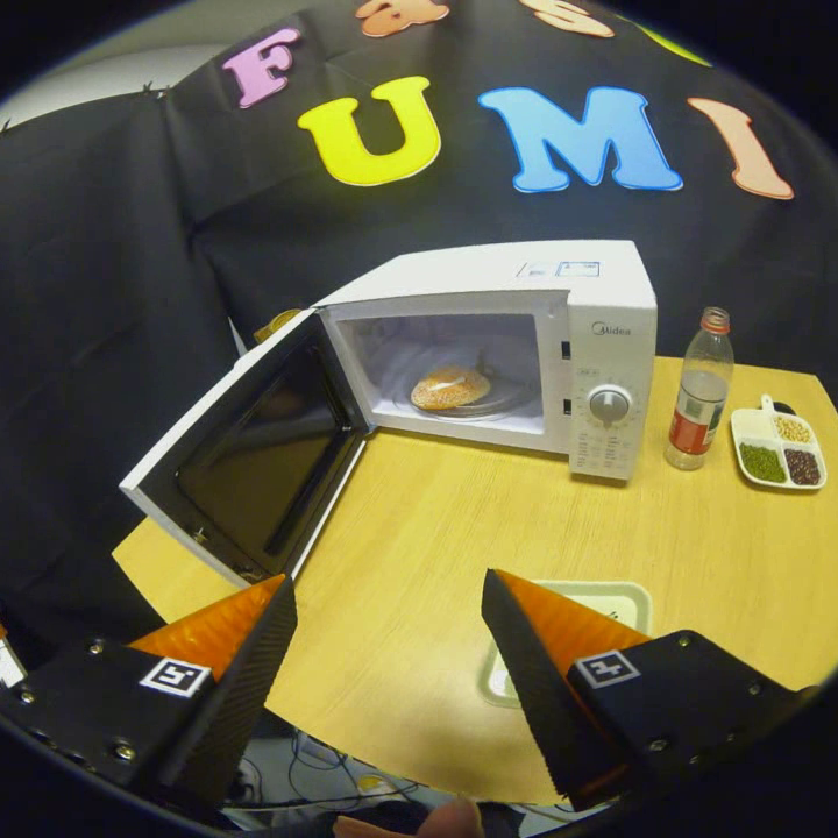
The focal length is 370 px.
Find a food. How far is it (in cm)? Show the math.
Location: (452, 385)
Endpoints: (411, 396), (486, 377)
Apparent span = √((486 - 411)² + (396 - 377)²) = 77 px
Real span ≈ 11.0 cm
Distance = focal length × real span / apparent span = 370 × 11.0 / 77 = 52.9 cm
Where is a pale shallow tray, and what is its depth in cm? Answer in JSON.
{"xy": [617, 597], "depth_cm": 27.2}
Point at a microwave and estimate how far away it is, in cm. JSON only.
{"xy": [482, 345], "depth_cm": 65.5}
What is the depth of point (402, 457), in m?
0.547
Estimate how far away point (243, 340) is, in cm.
104.7
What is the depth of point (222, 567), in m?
0.322
